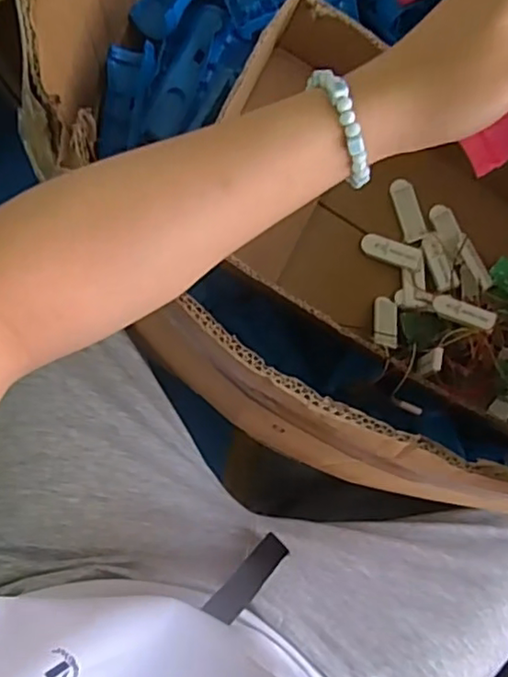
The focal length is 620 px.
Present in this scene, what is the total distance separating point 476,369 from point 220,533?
277 mm

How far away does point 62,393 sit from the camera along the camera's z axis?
0.510 m

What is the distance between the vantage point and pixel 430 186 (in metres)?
0.676

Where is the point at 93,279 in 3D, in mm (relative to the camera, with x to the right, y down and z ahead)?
(-78, -26, 304)

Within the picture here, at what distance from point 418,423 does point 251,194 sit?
0.356 m

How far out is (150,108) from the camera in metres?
0.634

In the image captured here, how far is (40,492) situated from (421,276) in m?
0.395

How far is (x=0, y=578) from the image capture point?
1.434 ft

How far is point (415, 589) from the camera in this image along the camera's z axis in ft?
1.752

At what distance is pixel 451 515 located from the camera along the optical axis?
613 millimetres

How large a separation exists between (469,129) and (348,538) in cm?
37.3

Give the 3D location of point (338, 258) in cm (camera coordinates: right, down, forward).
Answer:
(7.9, -7.1, 60.5)

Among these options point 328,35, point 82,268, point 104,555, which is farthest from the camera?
point 328,35

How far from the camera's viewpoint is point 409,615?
512 millimetres

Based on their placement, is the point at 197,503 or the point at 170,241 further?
the point at 197,503

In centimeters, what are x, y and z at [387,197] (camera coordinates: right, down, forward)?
(12.5, -12.9, 61.9)

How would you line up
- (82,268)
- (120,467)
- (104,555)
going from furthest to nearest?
(120,467)
(104,555)
(82,268)

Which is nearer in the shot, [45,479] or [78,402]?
[45,479]

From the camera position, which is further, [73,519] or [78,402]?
[78,402]

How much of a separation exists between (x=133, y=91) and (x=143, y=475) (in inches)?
14.17

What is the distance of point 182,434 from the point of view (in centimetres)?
56.4

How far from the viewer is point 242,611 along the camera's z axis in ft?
1.434

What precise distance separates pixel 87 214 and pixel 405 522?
0.450m
